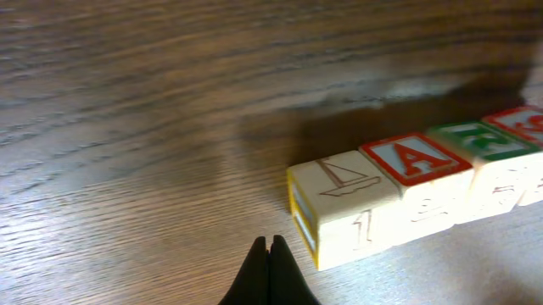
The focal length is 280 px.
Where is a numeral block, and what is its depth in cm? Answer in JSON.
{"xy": [501, 155], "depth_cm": 10.0}
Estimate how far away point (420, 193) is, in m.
0.095
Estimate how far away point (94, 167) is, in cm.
9.0
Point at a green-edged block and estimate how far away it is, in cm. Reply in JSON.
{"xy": [489, 143], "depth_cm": 10.6}
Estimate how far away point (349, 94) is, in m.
0.102
